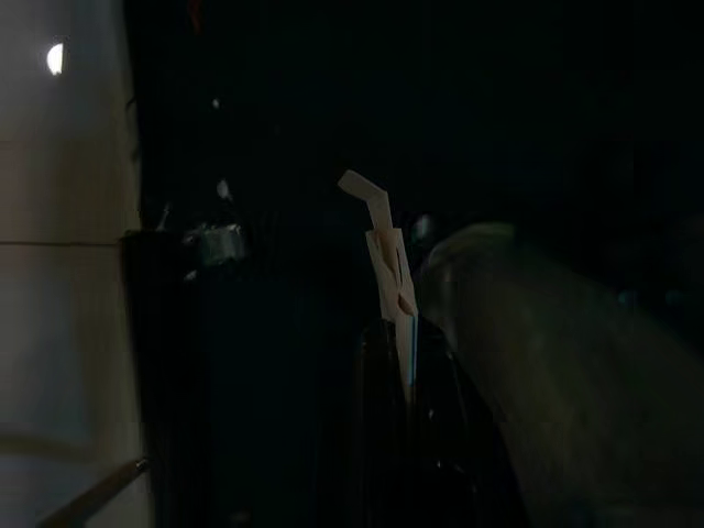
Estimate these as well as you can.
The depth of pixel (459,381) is 8.4 centimeters.
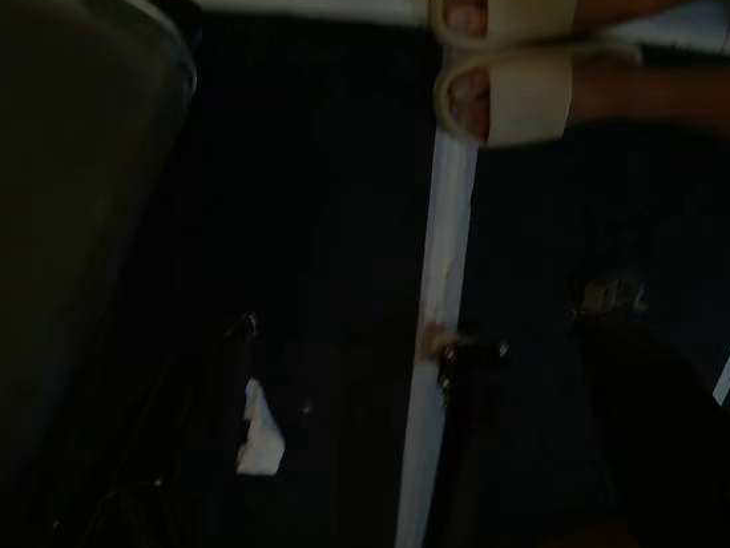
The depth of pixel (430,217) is 59.0 centimeters.
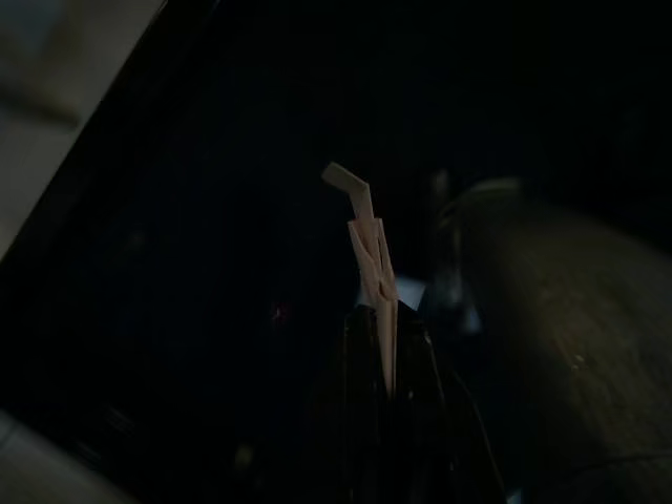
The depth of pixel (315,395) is 7.9 centimeters.
